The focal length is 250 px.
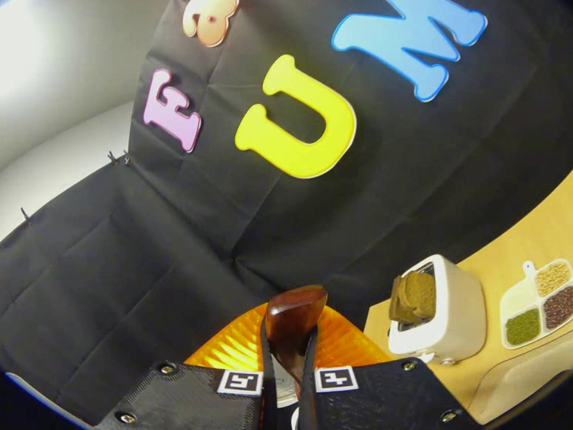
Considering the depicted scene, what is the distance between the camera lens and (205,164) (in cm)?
78.9

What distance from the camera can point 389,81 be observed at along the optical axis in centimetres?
43.2

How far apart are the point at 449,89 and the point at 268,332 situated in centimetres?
57.7

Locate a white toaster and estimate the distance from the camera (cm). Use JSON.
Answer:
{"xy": [438, 311], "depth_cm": 30.3}

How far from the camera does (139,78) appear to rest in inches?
28.77

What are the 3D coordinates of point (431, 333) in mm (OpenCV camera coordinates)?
(216, 208, 285)

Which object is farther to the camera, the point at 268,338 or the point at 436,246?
the point at 436,246

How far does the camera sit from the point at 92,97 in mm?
1478

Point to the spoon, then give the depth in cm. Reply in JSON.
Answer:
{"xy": [291, 320], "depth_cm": 10.0}

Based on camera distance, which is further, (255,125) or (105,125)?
(105,125)

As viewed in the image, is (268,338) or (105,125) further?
(105,125)

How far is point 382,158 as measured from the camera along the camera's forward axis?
1.790 feet

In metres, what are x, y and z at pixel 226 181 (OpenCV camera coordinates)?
(-0.197, -0.121, 0.787)

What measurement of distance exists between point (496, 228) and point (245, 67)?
33.39 inches

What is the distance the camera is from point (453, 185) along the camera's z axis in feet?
1.618

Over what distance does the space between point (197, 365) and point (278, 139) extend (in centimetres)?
63.4

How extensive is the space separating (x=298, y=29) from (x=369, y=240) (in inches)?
26.55

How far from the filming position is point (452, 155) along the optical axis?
1.492ft

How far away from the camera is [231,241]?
0.890 m
